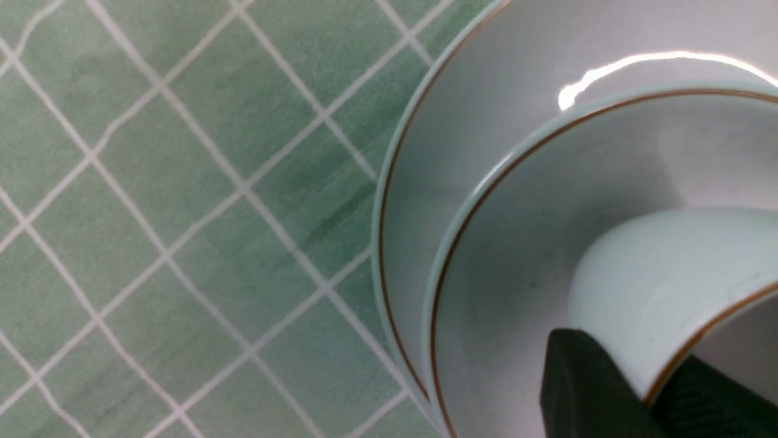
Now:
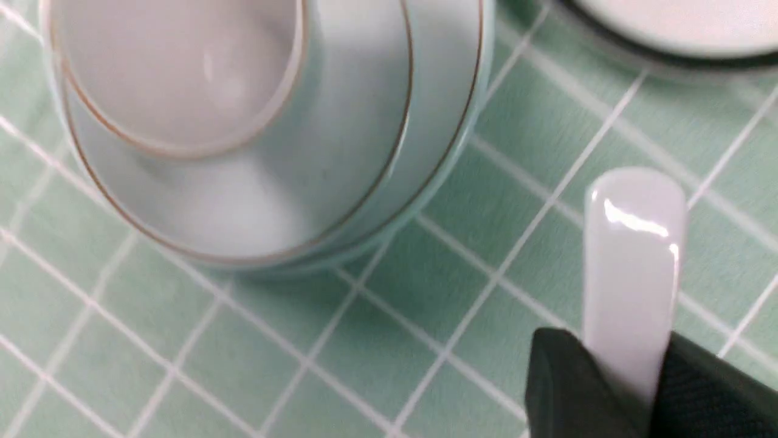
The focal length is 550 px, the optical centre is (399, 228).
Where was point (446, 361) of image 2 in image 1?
out of view
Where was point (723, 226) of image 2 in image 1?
out of view
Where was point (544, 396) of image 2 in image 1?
on the gripper
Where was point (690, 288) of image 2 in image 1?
out of view
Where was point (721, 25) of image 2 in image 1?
out of view
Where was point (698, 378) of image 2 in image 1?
on the gripper
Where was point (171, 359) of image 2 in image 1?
out of view
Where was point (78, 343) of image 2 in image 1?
out of view
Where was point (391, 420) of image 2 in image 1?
out of view
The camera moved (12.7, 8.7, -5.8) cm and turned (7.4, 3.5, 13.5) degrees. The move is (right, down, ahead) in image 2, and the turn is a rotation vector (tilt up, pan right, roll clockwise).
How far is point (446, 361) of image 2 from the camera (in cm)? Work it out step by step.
Same point in image 1: out of view, so can't triangulate
Estimated depth ~ 24.5 cm
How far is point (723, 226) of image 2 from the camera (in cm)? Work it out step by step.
Same point in image 1: out of view, so can't triangulate
Estimated depth ~ 23.3 cm
